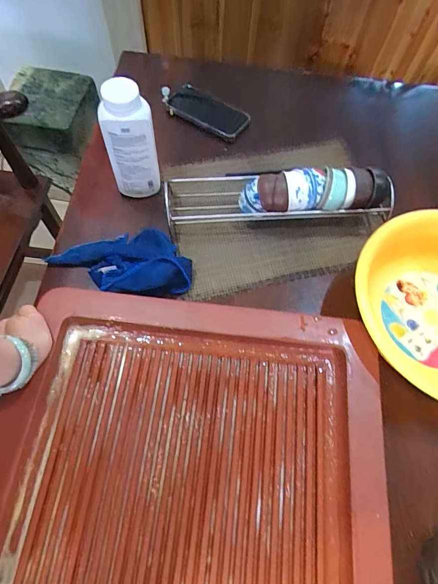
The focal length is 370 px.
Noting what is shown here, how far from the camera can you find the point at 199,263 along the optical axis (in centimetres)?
60.5

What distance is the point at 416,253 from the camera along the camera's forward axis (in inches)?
22.69

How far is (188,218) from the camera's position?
1.954 feet

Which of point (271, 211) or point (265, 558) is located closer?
point (265, 558)

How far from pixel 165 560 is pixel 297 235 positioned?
491 millimetres

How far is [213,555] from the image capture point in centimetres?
40.2

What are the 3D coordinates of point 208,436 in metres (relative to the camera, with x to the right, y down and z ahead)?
(-0.013, 0.179, 0.452)

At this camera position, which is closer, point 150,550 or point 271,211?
point 150,550

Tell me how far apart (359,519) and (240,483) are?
0.14m

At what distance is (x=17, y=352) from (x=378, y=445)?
0.44m

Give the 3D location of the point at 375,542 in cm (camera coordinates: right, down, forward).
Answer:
(17.2, 27.5, 40.1)

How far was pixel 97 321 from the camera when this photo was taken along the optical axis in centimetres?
50.8

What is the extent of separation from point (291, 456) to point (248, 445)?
2.11 inches

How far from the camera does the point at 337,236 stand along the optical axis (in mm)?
628

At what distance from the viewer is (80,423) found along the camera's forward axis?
1.505 ft

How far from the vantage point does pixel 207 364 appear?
0.49m

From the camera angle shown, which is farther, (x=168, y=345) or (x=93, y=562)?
(x=168, y=345)

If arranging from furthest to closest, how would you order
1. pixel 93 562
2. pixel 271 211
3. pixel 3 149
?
pixel 3 149 > pixel 271 211 > pixel 93 562

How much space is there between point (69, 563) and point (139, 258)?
0.38 metres

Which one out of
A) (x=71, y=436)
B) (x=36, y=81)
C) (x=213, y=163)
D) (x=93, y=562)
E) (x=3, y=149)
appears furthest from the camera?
(x=36, y=81)

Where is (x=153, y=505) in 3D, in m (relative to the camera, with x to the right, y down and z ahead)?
(-0.075, 0.246, 0.421)

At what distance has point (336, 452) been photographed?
1.478 ft

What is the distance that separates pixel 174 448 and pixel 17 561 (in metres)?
0.20
